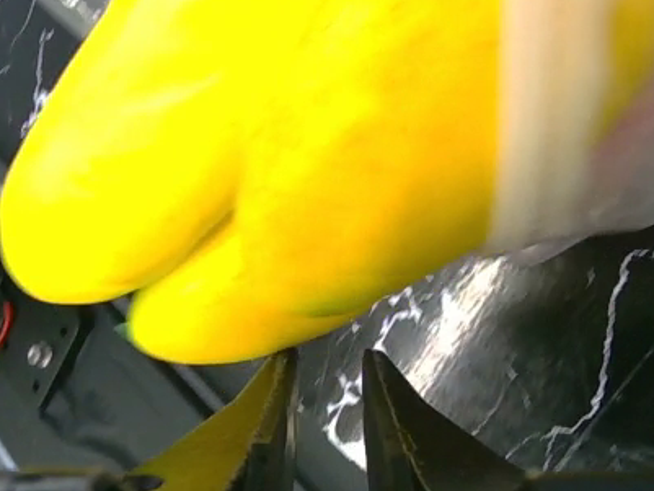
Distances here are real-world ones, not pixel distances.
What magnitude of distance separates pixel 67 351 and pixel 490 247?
1.029 feet

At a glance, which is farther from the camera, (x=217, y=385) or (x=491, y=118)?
(x=217, y=385)

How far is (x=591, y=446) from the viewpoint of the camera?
0.716 feet

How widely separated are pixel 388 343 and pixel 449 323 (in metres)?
0.03

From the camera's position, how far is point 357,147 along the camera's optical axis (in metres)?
0.09

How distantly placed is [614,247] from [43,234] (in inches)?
7.40

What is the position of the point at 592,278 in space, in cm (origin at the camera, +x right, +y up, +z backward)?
(9.5, -1.2, -22.6)

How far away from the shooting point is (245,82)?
3.63 inches

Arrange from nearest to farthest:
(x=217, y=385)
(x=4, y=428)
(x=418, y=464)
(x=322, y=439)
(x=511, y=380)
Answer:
(x=418, y=464), (x=511, y=380), (x=322, y=439), (x=217, y=385), (x=4, y=428)

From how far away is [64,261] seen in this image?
11.2 cm

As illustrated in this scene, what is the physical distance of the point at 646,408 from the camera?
0.21 meters

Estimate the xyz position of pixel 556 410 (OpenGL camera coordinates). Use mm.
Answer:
(83, -60, -226)

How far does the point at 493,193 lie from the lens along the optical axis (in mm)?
94

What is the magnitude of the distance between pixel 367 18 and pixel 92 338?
32.2 cm

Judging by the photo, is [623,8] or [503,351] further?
[503,351]

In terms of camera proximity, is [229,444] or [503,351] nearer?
[229,444]

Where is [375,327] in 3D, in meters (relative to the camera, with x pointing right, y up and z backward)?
(0.021, -0.035, -0.269)

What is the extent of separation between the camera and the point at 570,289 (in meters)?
0.23

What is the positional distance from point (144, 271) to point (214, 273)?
0.01 metres

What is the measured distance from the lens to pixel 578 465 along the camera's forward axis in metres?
0.22

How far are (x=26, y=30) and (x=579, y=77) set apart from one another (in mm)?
435

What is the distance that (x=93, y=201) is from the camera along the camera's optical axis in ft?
0.34

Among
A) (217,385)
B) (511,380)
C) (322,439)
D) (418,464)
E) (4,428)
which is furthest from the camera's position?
(4,428)
